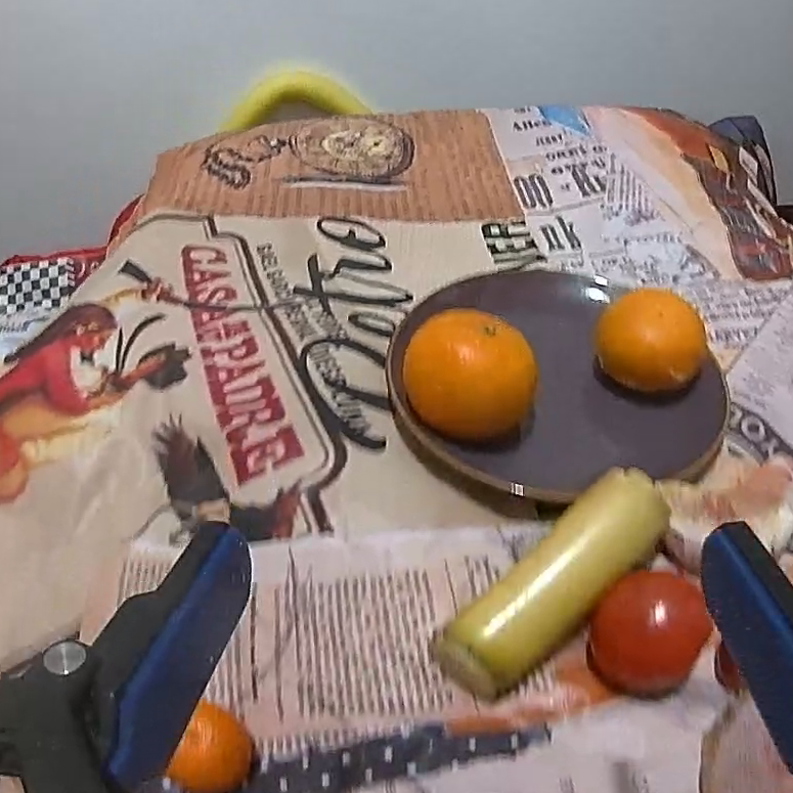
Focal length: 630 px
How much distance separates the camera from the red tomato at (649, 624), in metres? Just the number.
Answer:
0.211
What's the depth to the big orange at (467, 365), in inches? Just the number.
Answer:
11.6
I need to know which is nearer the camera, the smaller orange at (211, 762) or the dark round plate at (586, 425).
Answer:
smaller orange
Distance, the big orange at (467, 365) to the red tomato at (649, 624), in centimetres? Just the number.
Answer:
14.3
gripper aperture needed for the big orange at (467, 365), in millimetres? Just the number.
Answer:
65
